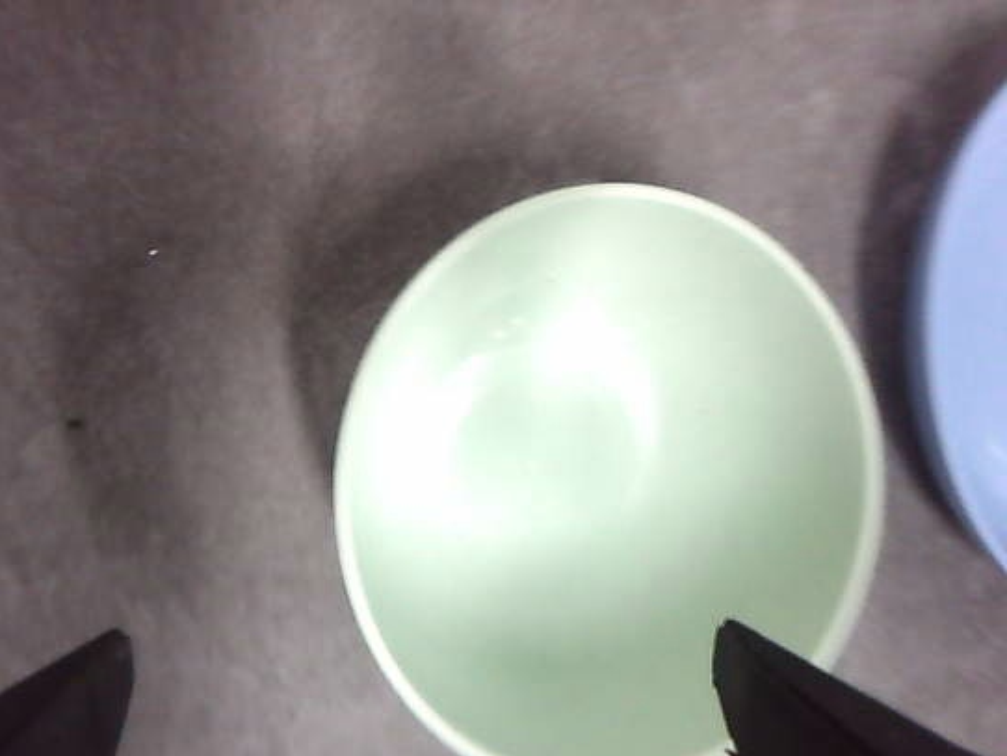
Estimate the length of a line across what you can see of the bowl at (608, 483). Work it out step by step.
True span ≈ 13.8 cm
Opposite edges: (394, 687), (818, 285)
Span in the image = √((818 - 394)² + (687 - 285)²) = 584 px
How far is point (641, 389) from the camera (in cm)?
23.8
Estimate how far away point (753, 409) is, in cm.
22.7
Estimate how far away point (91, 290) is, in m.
0.210
